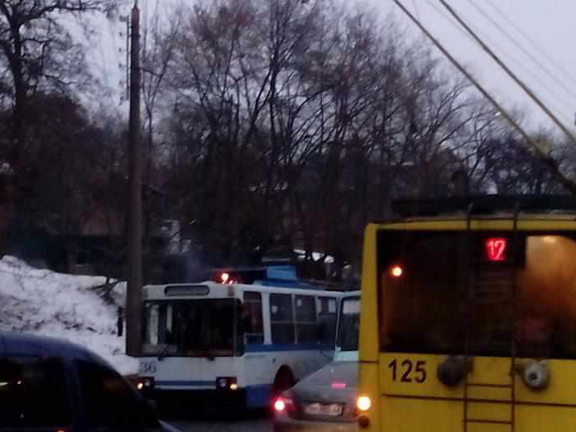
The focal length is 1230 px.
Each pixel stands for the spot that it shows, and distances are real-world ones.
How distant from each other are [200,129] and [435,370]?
106 feet

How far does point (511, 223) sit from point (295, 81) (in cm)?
3252

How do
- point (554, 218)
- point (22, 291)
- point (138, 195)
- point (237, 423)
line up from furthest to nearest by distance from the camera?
1. point (22, 291)
2. point (138, 195)
3. point (237, 423)
4. point (554, 218)

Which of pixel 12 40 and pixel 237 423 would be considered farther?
pixel 12 40

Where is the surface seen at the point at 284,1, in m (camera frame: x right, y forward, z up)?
(-0.13, 42.24, 7.38)

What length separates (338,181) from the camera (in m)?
43.9

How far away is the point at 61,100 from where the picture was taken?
2897 cm

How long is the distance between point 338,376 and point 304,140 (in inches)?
1095

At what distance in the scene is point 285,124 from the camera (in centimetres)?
4271

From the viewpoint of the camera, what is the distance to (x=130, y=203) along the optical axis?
27.1 m

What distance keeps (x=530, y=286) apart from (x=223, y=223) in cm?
3213

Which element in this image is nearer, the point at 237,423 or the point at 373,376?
the point at 373,376

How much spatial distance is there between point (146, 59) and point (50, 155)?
12.0 metres

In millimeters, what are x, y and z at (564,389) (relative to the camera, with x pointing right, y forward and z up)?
(2254, 10084, -1412)

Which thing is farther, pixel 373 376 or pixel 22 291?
pixel 22 291

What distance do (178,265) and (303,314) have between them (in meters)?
15.5

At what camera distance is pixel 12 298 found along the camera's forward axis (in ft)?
115

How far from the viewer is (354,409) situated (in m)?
14.1

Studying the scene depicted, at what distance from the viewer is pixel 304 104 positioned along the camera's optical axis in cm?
4257

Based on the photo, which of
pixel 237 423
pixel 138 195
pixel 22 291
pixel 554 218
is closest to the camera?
pixel 554 218

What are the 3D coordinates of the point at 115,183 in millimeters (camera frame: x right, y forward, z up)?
(-5637, 39998, 1068)

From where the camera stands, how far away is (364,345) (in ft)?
35.7

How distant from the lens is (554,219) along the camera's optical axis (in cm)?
1019
